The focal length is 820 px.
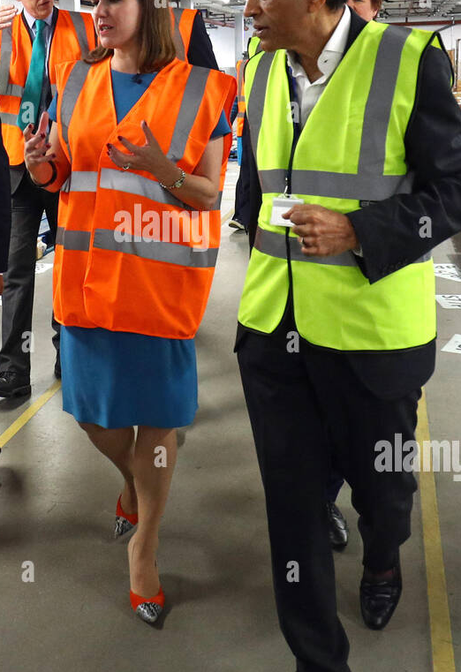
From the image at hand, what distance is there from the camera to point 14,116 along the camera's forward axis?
4160 mm

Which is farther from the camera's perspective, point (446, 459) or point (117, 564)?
point (446, 459)

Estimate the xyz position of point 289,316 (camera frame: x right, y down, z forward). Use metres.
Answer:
(0.14, -0.05, 2.05)

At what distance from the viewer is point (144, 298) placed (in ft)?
8.05

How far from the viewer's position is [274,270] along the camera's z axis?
6.82 ft

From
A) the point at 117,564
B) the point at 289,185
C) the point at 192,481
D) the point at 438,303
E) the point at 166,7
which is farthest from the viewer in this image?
the point at 438,303

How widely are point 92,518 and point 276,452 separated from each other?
1505 mm

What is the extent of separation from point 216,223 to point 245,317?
1.67 ft

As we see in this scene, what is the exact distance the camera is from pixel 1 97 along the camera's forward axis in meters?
4.16

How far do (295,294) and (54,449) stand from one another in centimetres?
234

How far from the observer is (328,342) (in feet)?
6.56

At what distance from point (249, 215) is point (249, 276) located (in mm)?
269

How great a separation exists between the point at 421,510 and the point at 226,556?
0.89 meters

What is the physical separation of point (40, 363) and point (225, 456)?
1810 millimetres

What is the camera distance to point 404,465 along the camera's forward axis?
7.25 ft

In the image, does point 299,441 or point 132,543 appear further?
point 132,543

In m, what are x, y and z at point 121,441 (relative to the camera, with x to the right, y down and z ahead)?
(-0.36, 0.34, 2.69)

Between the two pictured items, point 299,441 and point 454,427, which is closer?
point 299,441

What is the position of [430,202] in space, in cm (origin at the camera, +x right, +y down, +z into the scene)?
(46, -31, 191)

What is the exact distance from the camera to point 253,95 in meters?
2.15

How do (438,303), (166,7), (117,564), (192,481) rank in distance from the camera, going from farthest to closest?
1. (438,303)
2. (192,481)
3. (117,564)
4. (166,7)

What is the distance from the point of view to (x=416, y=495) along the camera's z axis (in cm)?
362

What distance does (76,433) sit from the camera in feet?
13.9
